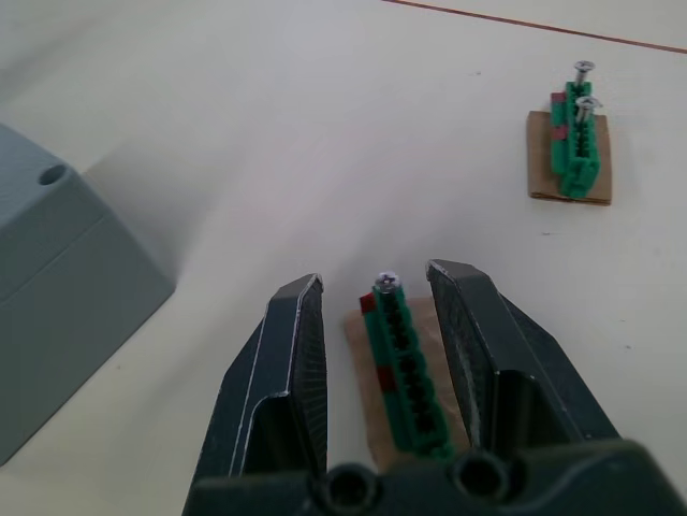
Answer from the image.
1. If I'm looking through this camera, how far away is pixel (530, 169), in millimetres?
152 mm
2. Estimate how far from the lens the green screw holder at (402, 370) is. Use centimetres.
10.5 cm
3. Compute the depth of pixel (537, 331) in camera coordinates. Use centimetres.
6.9 cm
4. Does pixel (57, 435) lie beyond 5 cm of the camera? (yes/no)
yes
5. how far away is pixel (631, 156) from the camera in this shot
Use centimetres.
15.3 cm
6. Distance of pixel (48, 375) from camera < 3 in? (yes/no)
no
